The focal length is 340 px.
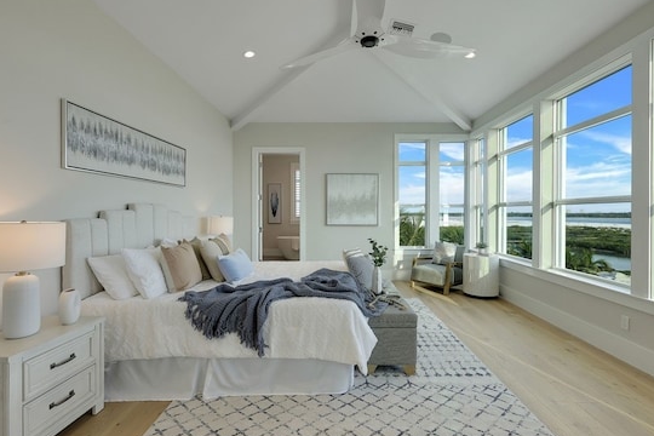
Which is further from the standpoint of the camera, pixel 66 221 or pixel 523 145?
pixel 523 145

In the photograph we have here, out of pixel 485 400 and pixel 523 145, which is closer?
pixel 485 400

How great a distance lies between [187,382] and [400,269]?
4.40 metres

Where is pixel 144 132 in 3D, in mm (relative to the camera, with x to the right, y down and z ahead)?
(-1782, -839, 3427)

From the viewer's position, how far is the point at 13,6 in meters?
2.08

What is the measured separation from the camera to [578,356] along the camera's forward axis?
2.93m

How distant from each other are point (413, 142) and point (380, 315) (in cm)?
440

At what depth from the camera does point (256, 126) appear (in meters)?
6.24

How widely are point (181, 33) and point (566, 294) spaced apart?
15.5 ft

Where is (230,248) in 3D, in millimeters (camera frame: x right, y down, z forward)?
(-1117, 359, 4053)

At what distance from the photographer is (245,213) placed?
6245 millimetres

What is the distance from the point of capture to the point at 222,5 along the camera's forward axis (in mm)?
3124

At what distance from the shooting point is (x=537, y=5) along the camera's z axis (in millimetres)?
2975

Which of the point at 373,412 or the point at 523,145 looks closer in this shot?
the point at 373,412

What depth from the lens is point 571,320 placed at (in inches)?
136

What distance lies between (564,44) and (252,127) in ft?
15.4

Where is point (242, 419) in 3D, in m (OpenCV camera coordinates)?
(-0.51, 1.23, 2.12)

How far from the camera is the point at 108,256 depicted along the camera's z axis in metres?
2.70

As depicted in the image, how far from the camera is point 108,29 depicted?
9.58 ft

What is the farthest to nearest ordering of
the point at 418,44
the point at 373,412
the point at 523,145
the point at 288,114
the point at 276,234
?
the point at 276,234 > the point at 288,114 > the point at 523,145 > the point at 418,44 > the point at 373,412

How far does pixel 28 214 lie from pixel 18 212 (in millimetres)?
64

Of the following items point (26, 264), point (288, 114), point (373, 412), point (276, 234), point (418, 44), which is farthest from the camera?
point (276, 234)

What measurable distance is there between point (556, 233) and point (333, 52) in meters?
3.28
